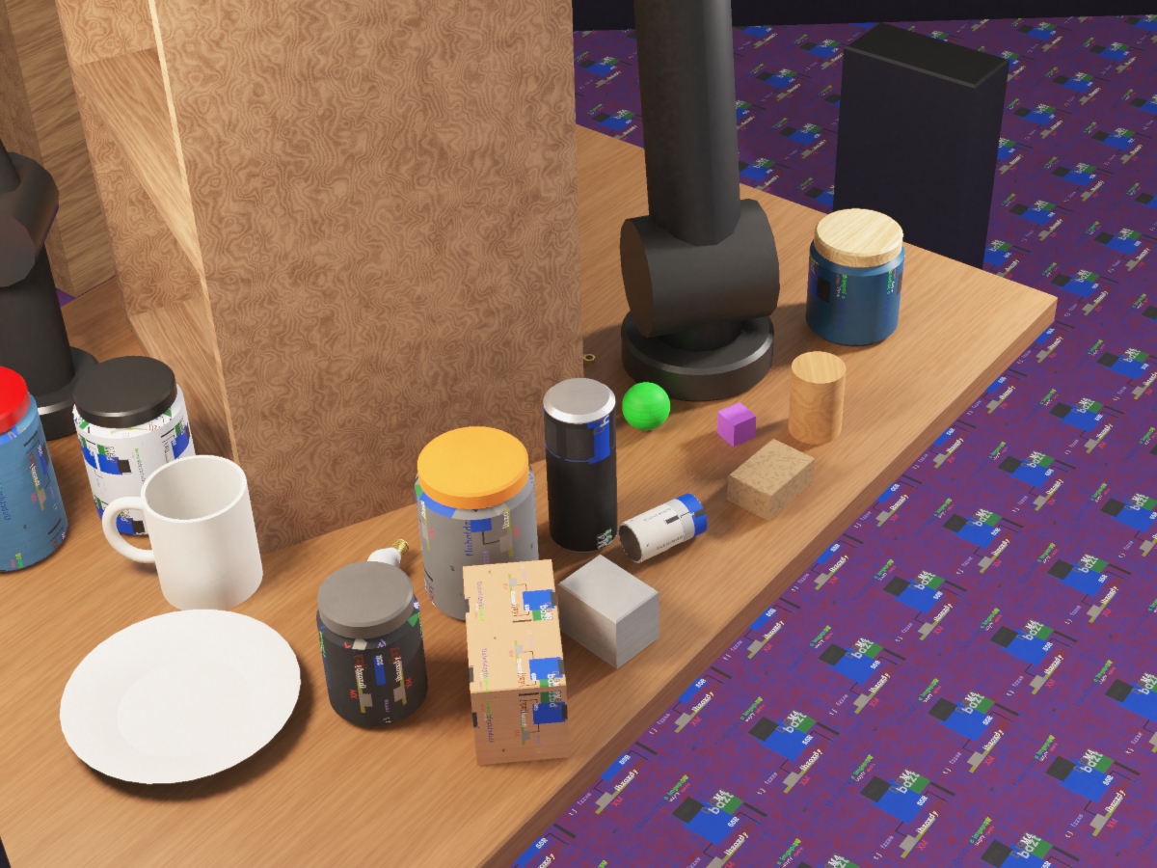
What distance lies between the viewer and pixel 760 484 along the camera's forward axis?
1416mm

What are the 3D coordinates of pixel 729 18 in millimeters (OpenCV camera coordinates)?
(118, -326, 1429)

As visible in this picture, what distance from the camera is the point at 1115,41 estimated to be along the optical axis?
396.7 cm

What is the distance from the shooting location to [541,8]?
125.1cm

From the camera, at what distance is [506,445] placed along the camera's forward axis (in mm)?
1306

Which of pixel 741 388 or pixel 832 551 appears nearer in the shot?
pixel 741 388

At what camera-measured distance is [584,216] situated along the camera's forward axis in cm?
178.4

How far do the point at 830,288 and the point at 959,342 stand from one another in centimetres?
13.1

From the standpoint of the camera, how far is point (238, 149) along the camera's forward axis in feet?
3.948

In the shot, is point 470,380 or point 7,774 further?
point 470,380

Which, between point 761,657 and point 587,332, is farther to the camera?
point 761,657

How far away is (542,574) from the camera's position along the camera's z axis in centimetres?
127.6

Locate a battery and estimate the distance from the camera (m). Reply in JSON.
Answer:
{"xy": [662, 528], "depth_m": 1.376}

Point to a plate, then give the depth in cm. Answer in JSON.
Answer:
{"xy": [179, 696], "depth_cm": 128.6}

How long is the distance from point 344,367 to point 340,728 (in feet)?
0.871

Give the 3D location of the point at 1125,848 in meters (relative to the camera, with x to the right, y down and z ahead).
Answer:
(0.678, 0.513, 2.256)

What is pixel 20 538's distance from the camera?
137.9cm

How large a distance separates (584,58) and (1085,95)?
106.3 cm

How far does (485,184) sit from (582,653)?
0.345m
